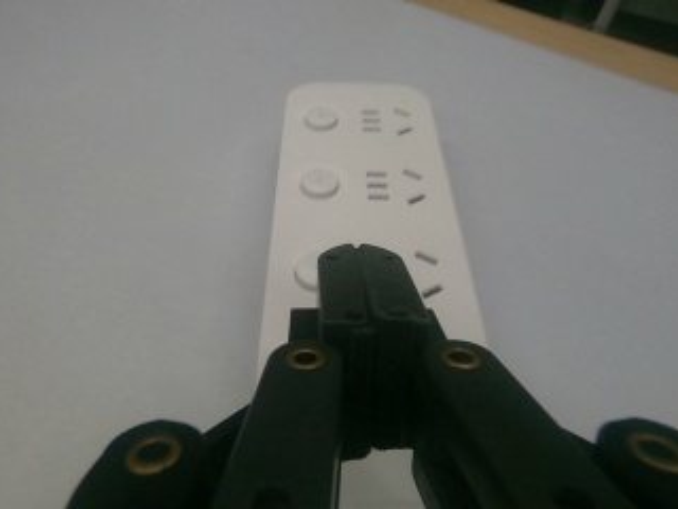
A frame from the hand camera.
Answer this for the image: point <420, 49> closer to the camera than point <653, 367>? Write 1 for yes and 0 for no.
0

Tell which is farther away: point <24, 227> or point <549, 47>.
point <549, 47>

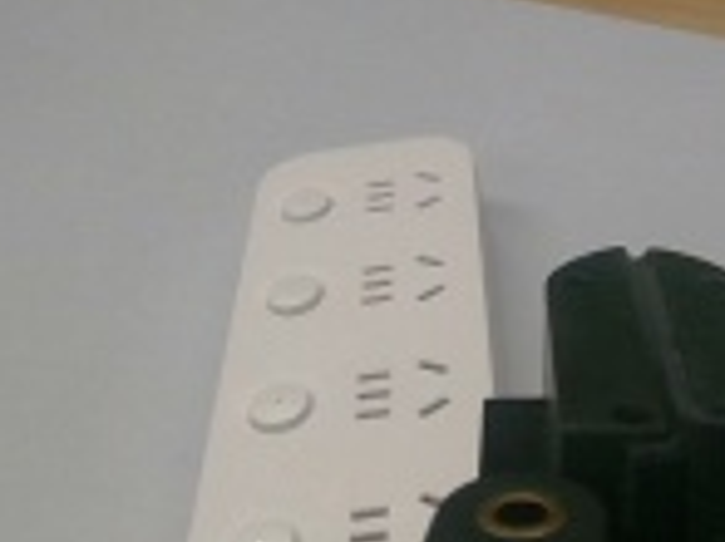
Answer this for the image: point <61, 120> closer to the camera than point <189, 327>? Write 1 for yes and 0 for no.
0

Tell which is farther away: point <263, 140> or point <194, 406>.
point <263, 140>

